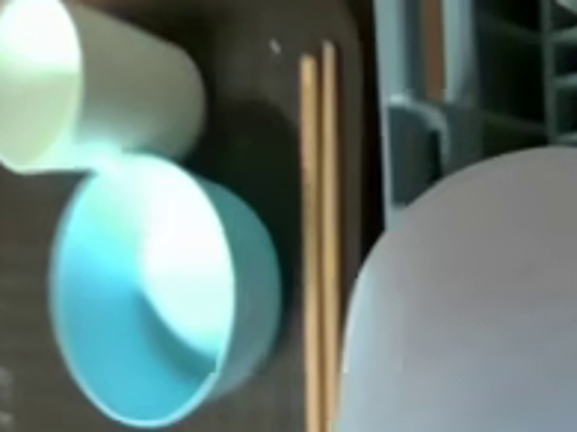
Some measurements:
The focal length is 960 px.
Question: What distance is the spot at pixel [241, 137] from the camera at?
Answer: roughly 45.2cm

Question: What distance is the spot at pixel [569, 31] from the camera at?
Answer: roughly 33.6cm

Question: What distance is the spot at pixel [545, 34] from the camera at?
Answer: roughly 34.0cm

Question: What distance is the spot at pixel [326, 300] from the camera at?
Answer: roughly 40.6cm

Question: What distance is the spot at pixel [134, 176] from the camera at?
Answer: roughly 43.5cm

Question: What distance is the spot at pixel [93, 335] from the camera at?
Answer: roughly 46.6cm

